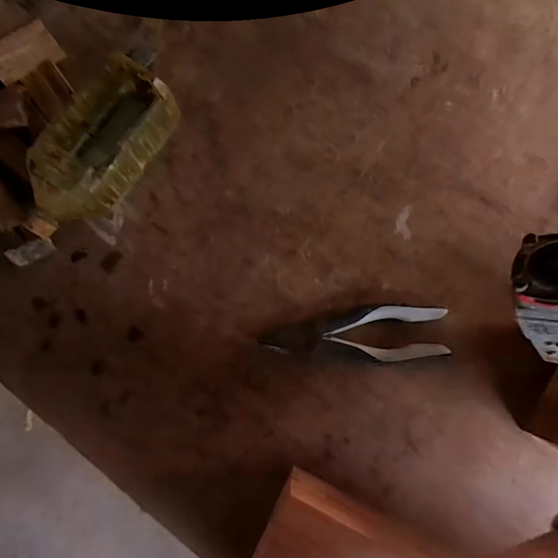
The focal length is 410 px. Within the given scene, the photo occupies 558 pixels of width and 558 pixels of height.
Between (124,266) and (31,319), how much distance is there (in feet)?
0.380

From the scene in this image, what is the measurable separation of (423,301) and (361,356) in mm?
92

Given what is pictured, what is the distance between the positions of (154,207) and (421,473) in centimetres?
41.2

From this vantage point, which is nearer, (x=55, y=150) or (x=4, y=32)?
(x=55, y=150)

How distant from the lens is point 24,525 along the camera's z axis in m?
1.096

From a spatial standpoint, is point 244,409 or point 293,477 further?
point 244,409

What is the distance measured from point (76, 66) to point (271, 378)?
443 mm

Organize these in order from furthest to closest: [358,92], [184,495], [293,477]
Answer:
1. [358,92]
2. [184,495]
3. [293,477]

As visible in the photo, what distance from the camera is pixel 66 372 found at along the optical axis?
0.457 m

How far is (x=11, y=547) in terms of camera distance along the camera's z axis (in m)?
1.107

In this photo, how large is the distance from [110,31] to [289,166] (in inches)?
11.34

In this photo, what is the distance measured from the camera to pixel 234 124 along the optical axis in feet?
1.612

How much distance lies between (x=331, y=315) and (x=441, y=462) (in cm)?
18.8

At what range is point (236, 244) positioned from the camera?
467 millimetres

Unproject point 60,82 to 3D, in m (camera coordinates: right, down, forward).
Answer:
(-0.264, -0.238, 0.496)

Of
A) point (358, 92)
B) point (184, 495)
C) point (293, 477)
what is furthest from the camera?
point (358, 92)

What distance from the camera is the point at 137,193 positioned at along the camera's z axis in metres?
0.481

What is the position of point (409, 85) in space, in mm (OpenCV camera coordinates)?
(153, -227, 481)

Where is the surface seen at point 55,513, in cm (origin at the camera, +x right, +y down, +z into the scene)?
(-59.5, 62.4, 108.9)

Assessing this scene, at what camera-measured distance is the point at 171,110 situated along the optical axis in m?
0.449

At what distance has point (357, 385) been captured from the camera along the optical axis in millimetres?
438

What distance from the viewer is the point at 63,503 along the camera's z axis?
43.66 inches
